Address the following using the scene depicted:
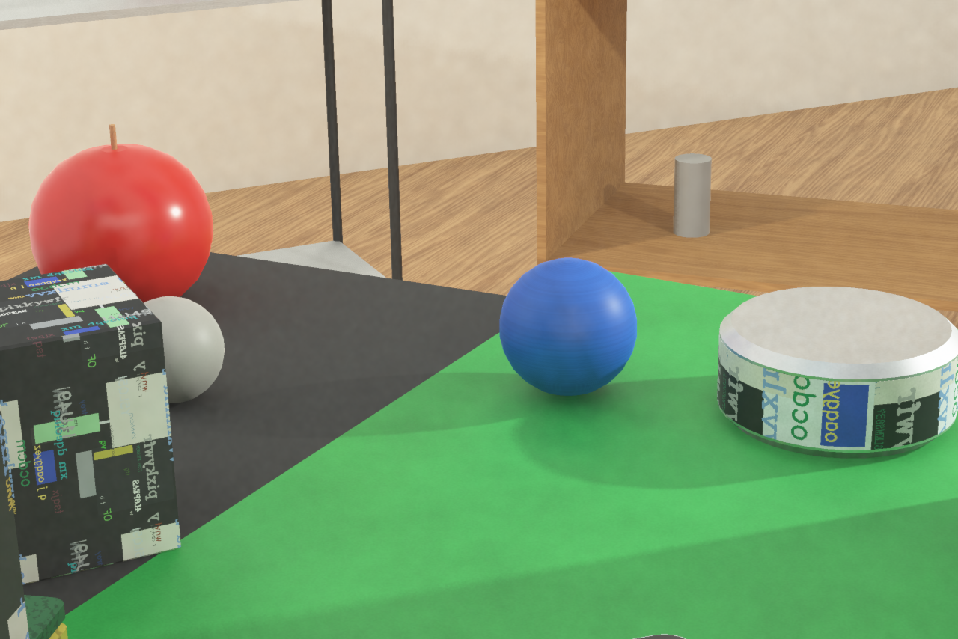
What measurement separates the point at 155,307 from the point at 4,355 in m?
0.14

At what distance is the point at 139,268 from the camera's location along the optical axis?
713 millimetres

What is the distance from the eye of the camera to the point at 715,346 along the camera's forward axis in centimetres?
70.1

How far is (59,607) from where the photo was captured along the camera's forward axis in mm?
450

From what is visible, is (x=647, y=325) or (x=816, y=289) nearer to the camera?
(x=816, y=289)

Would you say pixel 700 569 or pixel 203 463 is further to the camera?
pixel 203 463

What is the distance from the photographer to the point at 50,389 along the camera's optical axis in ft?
1.69

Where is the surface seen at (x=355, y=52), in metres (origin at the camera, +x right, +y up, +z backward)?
(-0.219, 0.473, -3.112)

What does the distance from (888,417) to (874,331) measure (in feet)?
0.12

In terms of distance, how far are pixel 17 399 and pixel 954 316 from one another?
2098 millimetres

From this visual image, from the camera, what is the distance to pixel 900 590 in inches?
20.38

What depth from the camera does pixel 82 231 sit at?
70.7cm

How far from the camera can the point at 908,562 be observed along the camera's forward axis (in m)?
0.53

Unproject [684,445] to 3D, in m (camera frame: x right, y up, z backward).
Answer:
(0.072, -0.044, -0.615)

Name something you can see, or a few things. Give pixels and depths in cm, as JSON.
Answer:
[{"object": "can", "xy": [838, 371], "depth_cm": 59.0}]

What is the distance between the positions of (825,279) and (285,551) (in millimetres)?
1189

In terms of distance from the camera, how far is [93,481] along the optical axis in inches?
20.82

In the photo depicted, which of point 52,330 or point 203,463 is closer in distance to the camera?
point 52,330
